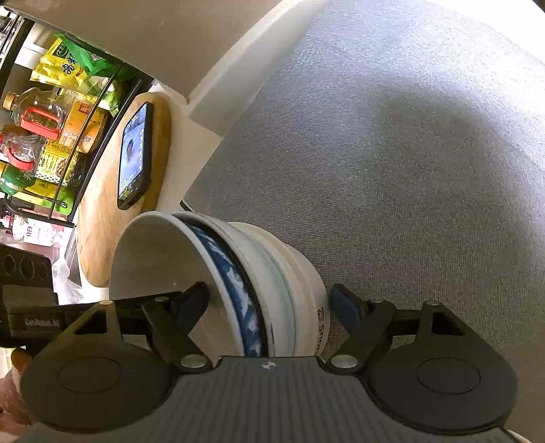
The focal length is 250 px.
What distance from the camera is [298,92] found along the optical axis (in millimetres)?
200

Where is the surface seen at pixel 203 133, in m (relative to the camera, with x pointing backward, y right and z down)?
(-0.271, -0.071, -0.106)

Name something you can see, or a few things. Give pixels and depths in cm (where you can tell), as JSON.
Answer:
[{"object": "white inner bowl", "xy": [160, 266]}, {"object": "round wooden board", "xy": [99, 222], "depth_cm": 36.4}, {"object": "grey mat", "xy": [392, 170], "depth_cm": 15.5}, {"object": "phone", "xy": [135, 157], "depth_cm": 29.7}, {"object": "black rack", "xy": [95, 110], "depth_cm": 38.8}]

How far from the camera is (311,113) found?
0.192m

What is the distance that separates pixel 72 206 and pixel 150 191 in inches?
14.40

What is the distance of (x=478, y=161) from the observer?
12.1 cm

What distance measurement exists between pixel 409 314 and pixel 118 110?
53.9 cm

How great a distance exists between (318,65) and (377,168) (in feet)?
0.360

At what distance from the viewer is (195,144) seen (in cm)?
27.4

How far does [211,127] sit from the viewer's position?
23.5 cm

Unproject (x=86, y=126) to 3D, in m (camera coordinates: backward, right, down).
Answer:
(-0.379, -0.348, -0.195)

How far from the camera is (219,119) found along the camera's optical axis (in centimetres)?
23.2

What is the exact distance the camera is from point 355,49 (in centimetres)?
17.2

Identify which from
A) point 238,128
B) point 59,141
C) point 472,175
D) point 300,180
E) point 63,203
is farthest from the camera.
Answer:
point 63,203

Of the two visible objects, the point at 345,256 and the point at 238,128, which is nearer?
the point at 345,256

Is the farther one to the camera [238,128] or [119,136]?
[119,136]

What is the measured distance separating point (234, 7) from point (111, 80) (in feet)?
1.034

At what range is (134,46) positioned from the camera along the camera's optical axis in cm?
14.6
